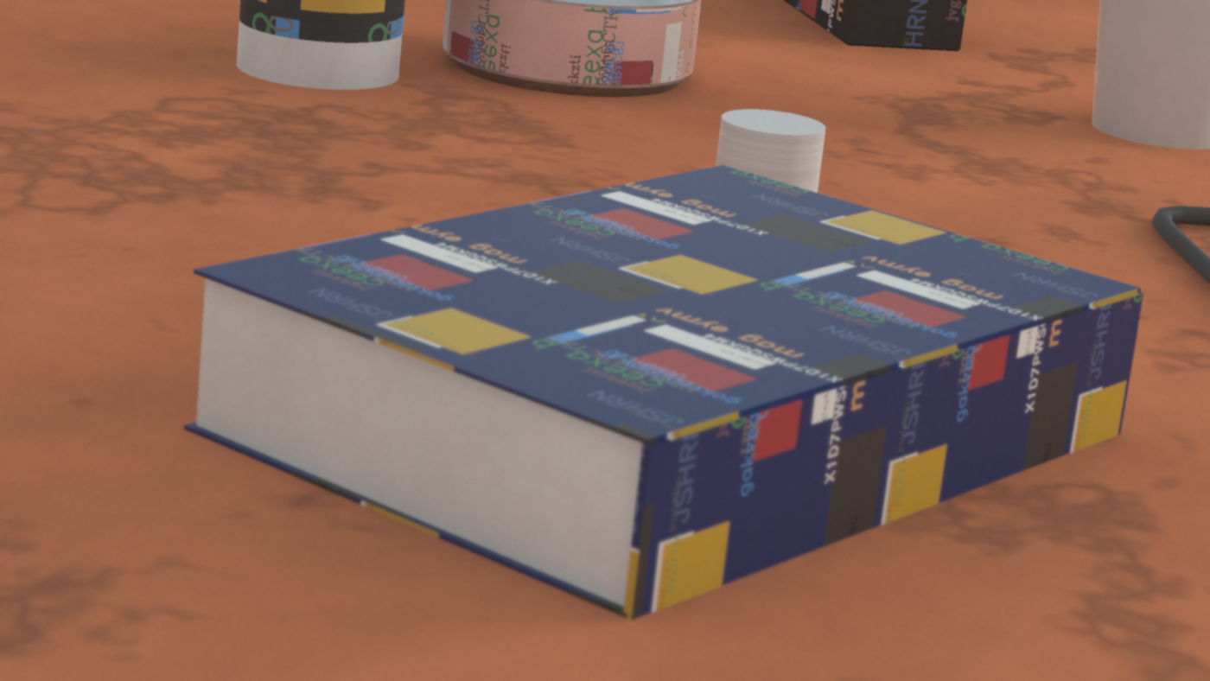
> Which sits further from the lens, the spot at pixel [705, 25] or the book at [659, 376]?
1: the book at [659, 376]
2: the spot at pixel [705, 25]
2: the spot at pixel [705, 25]
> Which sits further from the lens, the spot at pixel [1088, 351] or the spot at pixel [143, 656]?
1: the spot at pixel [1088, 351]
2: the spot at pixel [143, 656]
1: the spot at pixel [1088, 351]
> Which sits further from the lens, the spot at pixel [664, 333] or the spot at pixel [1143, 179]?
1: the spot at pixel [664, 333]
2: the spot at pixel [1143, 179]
2: the spot at pixel [1143, 179]
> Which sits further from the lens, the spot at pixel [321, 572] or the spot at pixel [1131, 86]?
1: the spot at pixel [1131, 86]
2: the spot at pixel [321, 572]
1: the spot at pixel [1131, 86]
